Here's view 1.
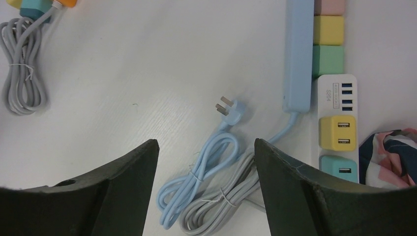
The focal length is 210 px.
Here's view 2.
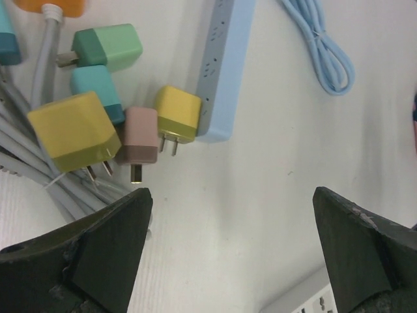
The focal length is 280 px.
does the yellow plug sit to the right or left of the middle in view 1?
Right

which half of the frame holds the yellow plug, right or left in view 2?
Left

